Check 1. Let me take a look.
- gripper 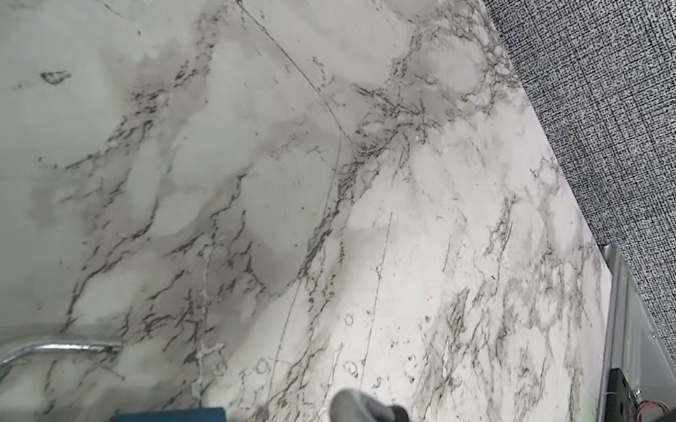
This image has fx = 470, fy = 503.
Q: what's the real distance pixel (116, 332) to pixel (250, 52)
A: 0.139 m.
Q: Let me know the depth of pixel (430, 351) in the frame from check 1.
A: 0.284 m.
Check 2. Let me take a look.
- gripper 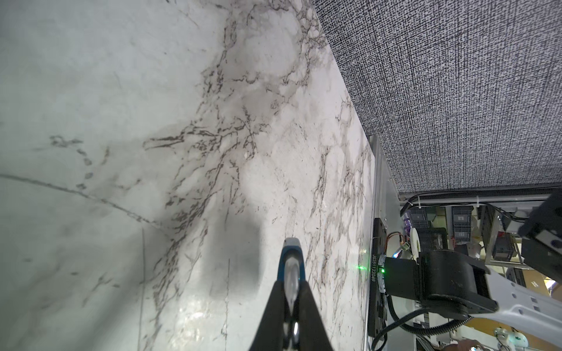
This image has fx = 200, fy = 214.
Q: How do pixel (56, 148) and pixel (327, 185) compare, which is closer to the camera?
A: Pixel (56, 148).
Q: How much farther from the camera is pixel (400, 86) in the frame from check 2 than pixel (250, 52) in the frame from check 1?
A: 0.146 m.
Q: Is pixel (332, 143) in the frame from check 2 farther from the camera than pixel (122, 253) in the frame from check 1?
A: Yes.
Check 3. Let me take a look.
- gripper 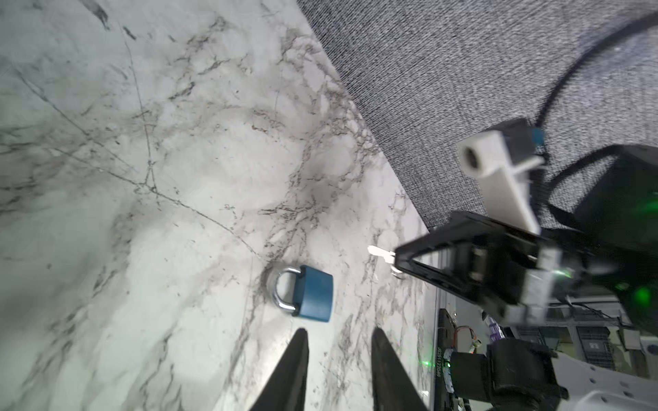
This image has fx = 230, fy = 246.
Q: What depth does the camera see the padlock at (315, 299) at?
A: 0.220 m.
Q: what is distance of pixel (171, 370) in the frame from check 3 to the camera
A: 0.141 m.
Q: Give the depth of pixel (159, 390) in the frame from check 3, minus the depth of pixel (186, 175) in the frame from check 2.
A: 0.021 m.
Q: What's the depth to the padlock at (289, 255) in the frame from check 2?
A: 0.106 m.
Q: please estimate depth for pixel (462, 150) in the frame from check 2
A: 0.480 m.
